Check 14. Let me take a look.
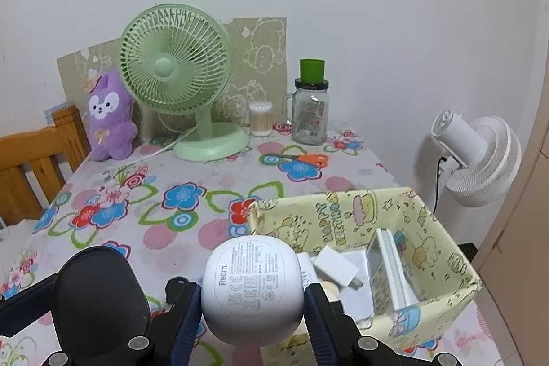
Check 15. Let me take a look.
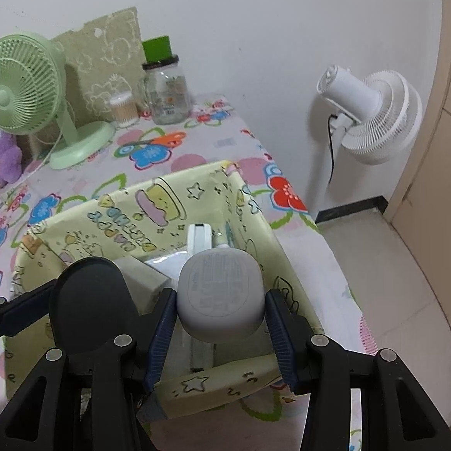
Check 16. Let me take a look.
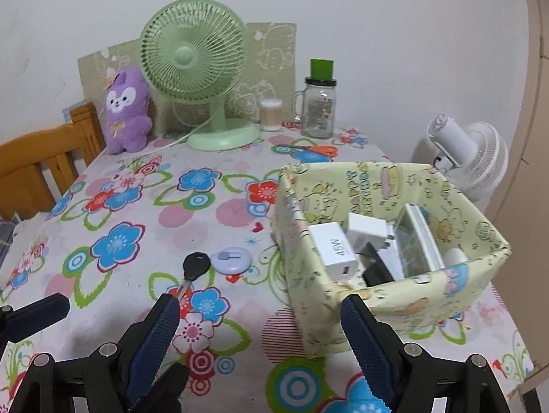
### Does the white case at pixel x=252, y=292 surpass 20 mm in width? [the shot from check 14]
Yes

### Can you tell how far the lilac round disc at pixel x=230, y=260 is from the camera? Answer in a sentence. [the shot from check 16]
The distance between the lens and the lilac round disc at pixel x=230, y=260 is 272 mm.

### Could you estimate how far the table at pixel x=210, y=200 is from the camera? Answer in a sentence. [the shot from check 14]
From the lens, the table at pixel x=210, y=200 is about 449 mm away.

